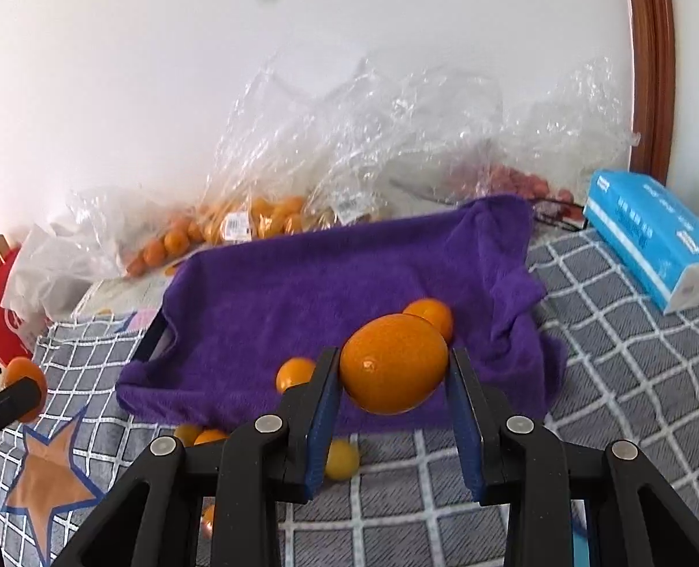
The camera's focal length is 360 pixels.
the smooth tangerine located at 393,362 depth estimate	10 cm
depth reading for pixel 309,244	37 cm
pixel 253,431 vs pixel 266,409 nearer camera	pixel 253,431
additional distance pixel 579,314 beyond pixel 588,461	18 cm
